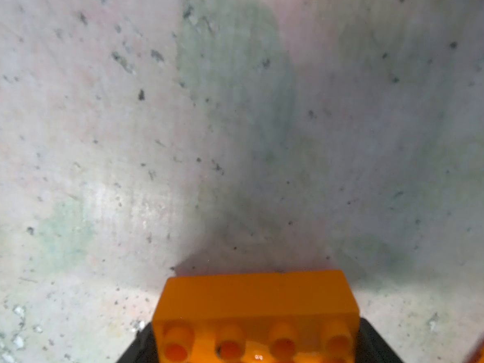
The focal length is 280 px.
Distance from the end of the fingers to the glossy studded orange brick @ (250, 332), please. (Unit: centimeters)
Approximately 1.3 centimeters.
